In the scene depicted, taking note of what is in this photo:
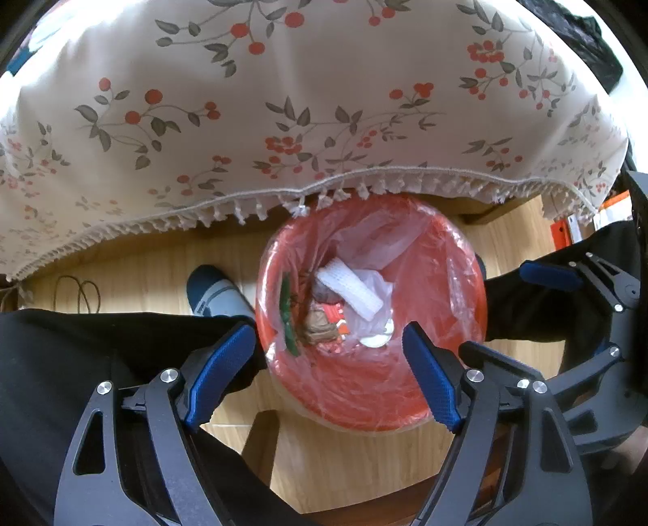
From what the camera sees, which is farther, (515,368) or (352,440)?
(352,440)

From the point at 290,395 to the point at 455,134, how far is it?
313mm

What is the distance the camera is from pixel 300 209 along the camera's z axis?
245mm

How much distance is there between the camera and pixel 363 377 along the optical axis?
14.92 inches

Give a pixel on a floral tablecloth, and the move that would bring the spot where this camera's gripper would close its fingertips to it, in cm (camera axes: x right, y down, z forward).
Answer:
(284,121), offset (-2.5, -13.1, 1.8)

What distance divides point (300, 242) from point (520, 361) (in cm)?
78.8

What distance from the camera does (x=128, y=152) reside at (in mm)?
130

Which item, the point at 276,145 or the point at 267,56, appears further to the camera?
the point at 276,145

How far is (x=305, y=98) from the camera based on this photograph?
0.437 feet

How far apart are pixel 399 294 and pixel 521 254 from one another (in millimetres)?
538

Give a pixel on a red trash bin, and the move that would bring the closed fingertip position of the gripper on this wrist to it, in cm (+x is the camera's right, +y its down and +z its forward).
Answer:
(365,397), offset (5.9, 14.6, 16.8)

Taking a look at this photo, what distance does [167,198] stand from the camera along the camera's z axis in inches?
7.89

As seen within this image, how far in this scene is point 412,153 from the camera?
207 millimetres

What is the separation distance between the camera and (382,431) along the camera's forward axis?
0.810 feet

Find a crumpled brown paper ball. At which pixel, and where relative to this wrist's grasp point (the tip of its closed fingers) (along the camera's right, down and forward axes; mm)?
(318, 324), offset (-6, 87, 361)

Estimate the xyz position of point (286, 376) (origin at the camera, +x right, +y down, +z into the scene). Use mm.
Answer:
(-40, 126, 256)

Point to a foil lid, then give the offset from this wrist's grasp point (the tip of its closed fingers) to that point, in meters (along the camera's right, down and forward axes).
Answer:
(377, 336), offset (0.119, 0.121, 0.380)

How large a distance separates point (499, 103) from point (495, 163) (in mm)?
92

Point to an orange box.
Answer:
[561, 235]

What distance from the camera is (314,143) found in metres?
0.176

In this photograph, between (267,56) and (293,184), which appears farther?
(293,184)

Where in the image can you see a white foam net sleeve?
(350, 289)

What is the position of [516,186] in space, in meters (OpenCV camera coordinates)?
(0.263, -0.104, 0.248)
